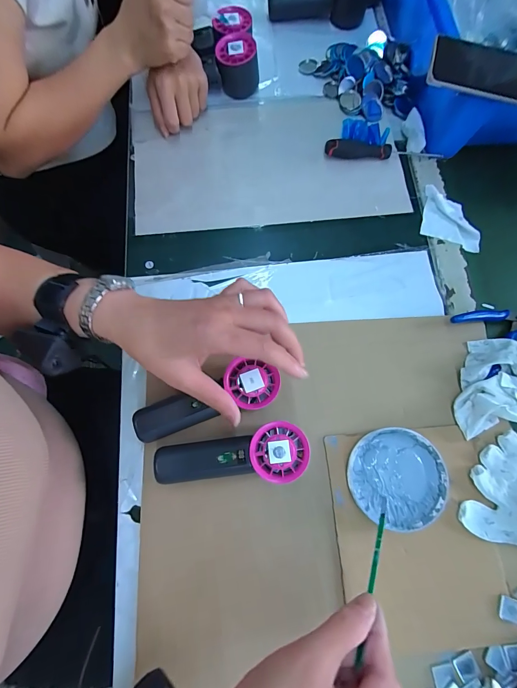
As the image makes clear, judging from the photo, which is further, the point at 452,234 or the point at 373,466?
the point at 452,234

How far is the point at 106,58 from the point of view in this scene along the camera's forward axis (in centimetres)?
40.8

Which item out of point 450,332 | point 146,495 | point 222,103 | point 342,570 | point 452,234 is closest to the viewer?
point 342,570

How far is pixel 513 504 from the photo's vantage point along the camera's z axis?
1.102ft

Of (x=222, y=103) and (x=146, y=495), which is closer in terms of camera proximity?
(x=146, y=495)

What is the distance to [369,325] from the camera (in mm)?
397

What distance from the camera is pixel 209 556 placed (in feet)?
1.069

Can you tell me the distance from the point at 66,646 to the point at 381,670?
0.403 metres

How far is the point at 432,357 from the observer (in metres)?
0.388

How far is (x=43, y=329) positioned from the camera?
0.295 m

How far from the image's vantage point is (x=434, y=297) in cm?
40.9

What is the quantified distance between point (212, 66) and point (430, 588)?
69.7 centimetres

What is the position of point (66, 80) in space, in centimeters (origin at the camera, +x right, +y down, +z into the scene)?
(-23.9, -32.9, 41.1)

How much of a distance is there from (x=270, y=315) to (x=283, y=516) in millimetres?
219

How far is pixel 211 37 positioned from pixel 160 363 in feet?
1.677

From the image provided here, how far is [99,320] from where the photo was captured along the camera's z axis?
27.9cm

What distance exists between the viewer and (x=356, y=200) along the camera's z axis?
448 millimetres

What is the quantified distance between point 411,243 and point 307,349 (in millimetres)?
209

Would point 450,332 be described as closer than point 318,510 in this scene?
No

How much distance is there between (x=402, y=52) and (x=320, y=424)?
0.573 m

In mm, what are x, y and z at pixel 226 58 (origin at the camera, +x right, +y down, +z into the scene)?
(-43, -392, 449)

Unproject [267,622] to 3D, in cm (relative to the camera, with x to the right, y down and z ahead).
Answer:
(0.9, 25.5, 29.1)

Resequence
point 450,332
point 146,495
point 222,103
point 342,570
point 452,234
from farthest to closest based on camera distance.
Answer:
point 222,103 → point 452,234 → point 450,332 → point 146,495 → point 342,570
